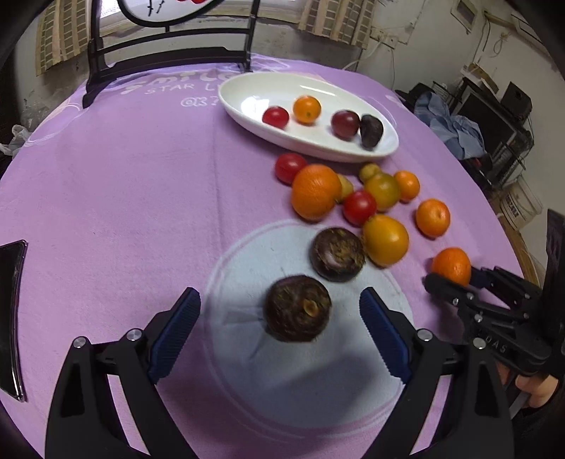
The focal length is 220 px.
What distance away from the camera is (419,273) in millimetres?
170

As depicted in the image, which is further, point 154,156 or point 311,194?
point 154,156

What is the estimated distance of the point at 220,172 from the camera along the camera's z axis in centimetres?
18.8

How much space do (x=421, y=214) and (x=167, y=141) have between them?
28.4 centimetres

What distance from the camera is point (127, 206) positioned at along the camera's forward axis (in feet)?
0.49

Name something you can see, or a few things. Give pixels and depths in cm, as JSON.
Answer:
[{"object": "white oval dish", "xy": [254, 91], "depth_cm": 28.4}, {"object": "dark brown round fruit", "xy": [298, 309], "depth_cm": 11.3}, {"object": "cherry tomato", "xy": [275, 116], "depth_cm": 21.3}]

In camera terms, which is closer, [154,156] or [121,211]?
[121,211]

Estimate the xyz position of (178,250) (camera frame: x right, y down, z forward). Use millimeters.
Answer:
(-71, 12, 141)

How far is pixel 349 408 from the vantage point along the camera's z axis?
100 mm

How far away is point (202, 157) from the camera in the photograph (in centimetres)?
19.5

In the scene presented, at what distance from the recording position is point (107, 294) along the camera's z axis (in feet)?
0.36

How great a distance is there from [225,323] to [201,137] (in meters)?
0.19

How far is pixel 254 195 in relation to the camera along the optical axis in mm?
180

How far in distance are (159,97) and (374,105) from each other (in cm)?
40.9

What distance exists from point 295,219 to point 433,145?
0.39m

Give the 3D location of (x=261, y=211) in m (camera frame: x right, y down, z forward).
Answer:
(-0.015, -0.017, 0.173)

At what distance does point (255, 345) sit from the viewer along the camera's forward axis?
0.387 ft

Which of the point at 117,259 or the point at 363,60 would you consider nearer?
the point at 117,259
